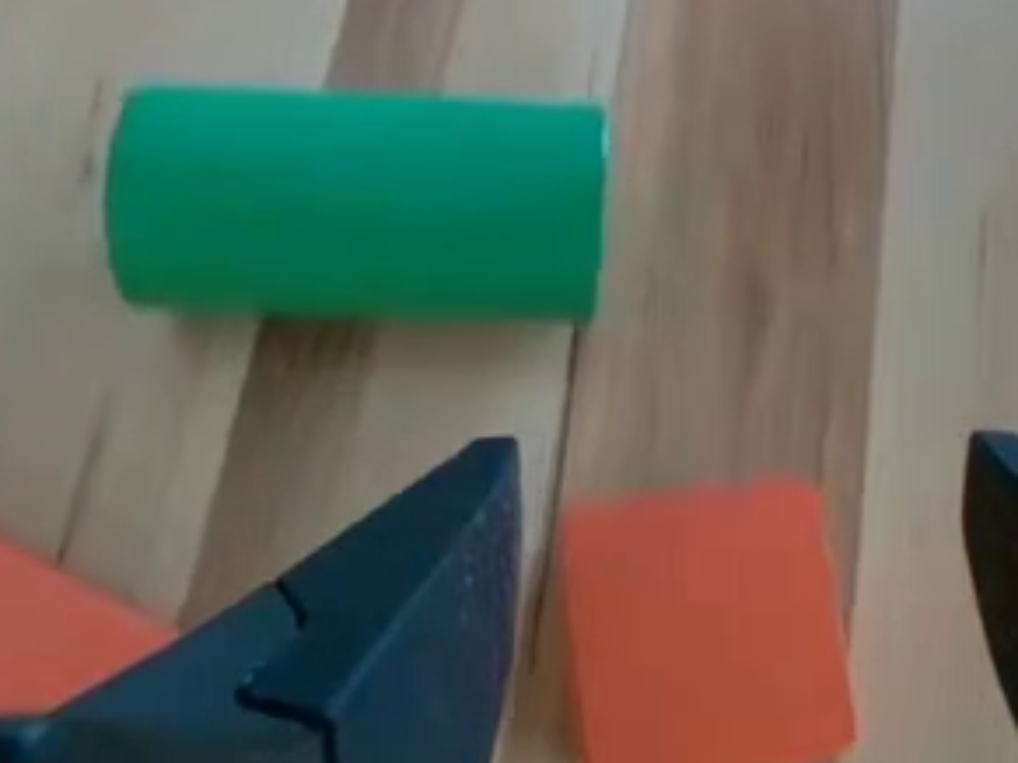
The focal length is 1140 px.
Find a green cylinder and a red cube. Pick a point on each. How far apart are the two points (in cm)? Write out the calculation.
Green cylinder: pixel (355, 201), depth ≈ 14.3 cm
Red cube: pixel (708, 628), depth ≈ 12.9 cm
Offset across the image ≈ 6.6 cm
Depth offset = 14.3 - 12.9 = 1.4 cm
Straight-line distance = sqrt(offset across the image^2 + depth offset^2) = sqrt(6.6^2 + 1.4^2) = 6.7 cm
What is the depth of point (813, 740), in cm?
12.7
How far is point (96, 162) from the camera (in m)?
0.168
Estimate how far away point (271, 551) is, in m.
0.151
